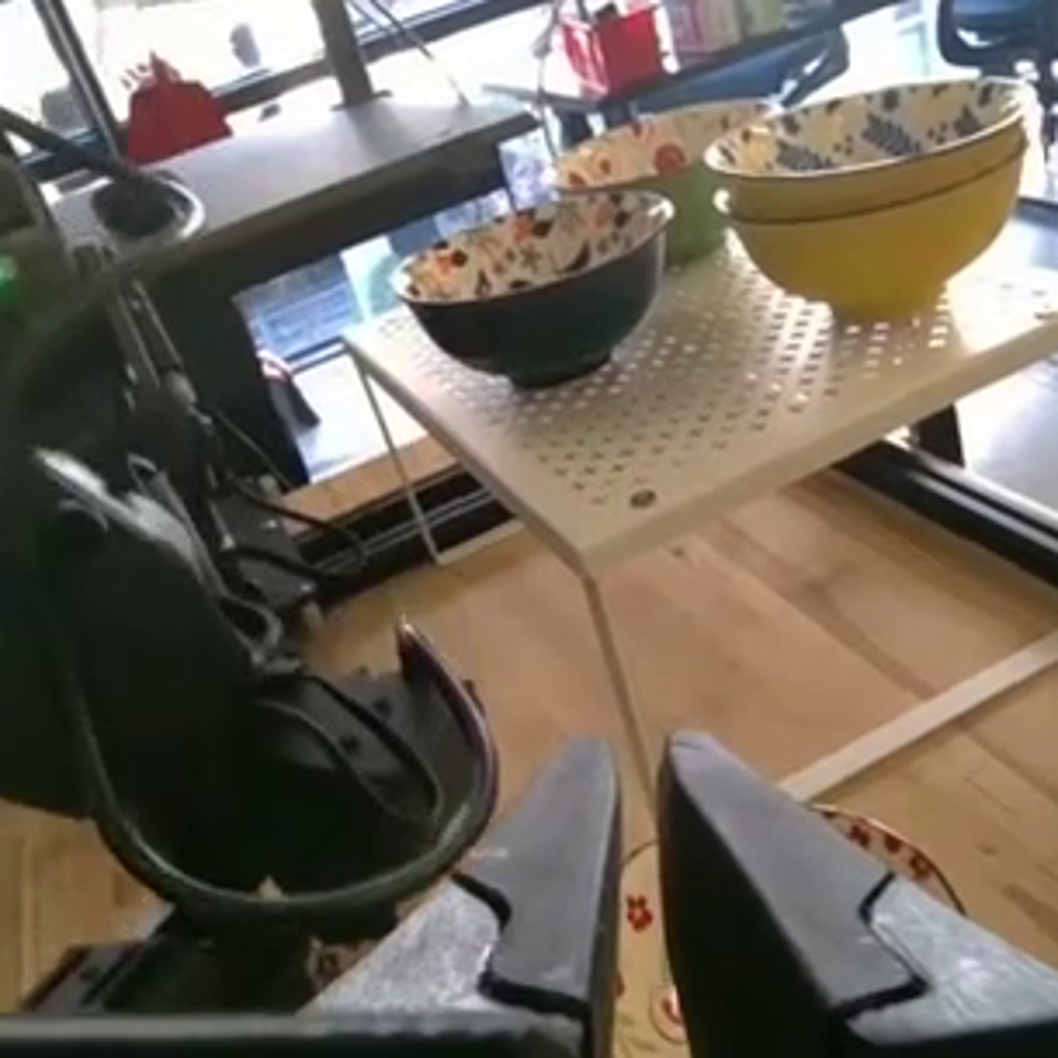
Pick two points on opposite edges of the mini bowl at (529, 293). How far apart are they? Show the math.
Real size ~ 10.0 cm
Opposite edges: (428, 334), (665, 255)
Size in the image = sqrt((665 - 428)**2 + (334 - 255)**2) = 250 px
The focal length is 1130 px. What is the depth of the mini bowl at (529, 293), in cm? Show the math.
Distance = focal length * real size / size in the image = 1130 * 10.0 / 250 = 45.2 cm
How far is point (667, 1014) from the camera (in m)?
0.374
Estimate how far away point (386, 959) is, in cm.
6.4
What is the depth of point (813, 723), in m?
0.496
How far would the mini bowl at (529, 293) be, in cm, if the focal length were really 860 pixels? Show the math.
Distance = focal length * real size / size in the image = 860 * 10.0 / 250 = 34.4 cm
